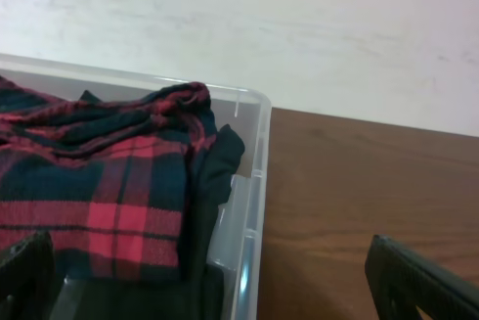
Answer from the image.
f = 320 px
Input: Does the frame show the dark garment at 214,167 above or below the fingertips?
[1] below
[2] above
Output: [2] above
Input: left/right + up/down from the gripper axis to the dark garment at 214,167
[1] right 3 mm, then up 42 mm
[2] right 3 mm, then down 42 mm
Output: [2] right 3 mm, then down 42 mm
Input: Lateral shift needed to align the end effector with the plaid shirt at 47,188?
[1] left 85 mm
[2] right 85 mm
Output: [1] left 85 mm
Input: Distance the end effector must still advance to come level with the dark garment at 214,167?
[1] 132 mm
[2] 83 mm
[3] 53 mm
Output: [1] 132 mm
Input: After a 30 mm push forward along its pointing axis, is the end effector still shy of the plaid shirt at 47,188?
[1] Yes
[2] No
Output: [1] Yes
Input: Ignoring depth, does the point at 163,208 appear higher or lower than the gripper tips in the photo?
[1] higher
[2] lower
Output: [1] higher
